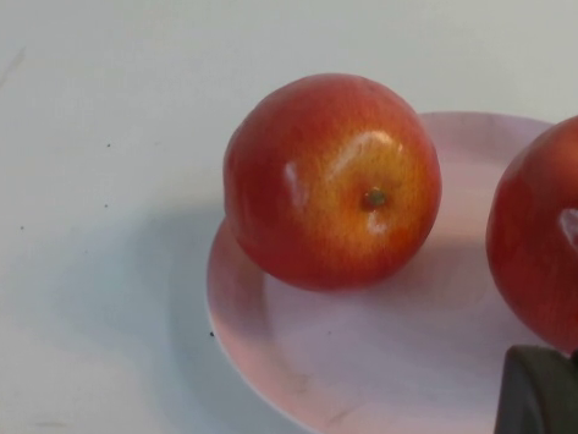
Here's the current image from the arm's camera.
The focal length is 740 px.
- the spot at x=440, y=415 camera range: 0.248 meters
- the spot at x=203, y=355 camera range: 0.282 meters
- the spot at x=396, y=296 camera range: 0.290 meters
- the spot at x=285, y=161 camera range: 0.226 meters
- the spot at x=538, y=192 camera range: 0.226 meters
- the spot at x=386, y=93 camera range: 0.244 meters
